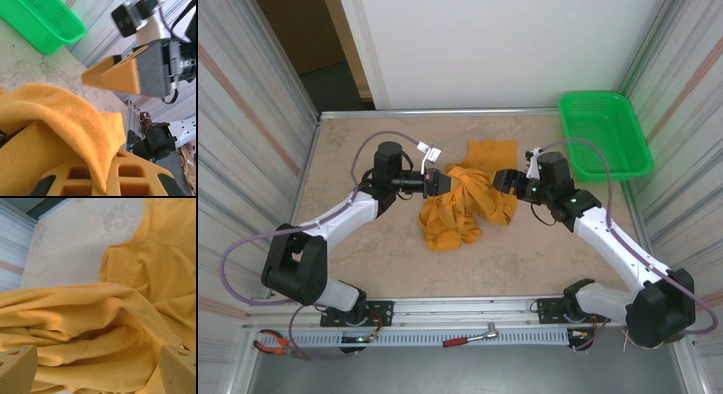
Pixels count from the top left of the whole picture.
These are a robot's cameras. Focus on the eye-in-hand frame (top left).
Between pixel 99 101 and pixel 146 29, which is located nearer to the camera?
pixel 146 29

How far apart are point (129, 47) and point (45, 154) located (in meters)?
0.65

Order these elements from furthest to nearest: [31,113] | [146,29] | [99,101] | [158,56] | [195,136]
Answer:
[99,101] → [195,136] → [146,29] → [158,56] → [31,113]

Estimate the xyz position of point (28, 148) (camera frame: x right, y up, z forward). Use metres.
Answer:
(-0.033, -0.024, 0.077)

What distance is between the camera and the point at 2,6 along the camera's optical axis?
442mm

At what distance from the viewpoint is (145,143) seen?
47.8cm

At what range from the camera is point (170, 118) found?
0.79 metres

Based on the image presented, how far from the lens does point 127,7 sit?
0.20m

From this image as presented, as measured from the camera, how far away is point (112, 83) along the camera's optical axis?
165 millimetres

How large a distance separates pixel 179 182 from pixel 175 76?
0.64 m

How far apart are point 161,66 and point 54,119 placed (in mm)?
136

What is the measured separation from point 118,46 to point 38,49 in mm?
328

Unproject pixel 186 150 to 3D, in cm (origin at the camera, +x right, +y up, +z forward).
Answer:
(46.4, -27.9, 81.7)

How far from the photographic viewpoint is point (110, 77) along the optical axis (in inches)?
6.46

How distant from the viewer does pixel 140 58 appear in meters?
0.15

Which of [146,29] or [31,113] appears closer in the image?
[31,113]

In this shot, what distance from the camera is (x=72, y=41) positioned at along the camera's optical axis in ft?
1.59
